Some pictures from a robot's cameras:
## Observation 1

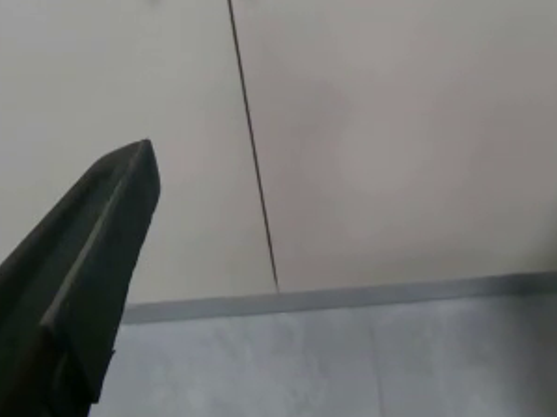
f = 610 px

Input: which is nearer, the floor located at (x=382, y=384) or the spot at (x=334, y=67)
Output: spot at (x=334, y=67)
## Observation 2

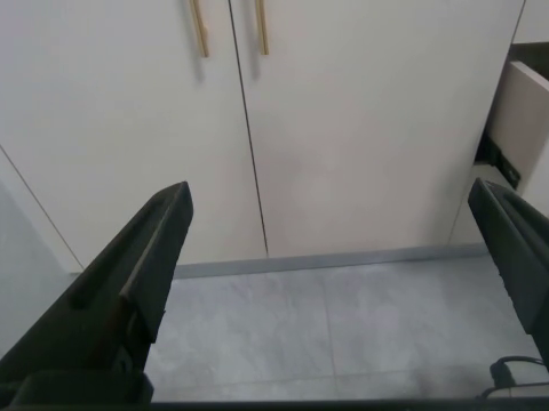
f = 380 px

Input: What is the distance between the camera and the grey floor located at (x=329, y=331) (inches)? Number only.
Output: 33.3
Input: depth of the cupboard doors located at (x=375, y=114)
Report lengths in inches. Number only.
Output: 24.6
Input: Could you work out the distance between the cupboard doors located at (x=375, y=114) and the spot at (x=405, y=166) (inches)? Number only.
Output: 5.3
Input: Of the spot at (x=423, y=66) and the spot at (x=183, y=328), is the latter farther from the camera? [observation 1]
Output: Yes
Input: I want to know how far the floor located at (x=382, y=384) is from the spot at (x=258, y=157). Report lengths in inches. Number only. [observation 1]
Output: 15.5
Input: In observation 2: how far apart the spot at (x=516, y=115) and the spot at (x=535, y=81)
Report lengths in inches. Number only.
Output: 2.6
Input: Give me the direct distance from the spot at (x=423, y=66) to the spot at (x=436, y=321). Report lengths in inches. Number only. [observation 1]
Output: 18.2
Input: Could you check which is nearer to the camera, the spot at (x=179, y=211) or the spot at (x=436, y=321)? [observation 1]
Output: spot at (x=179, y=211)
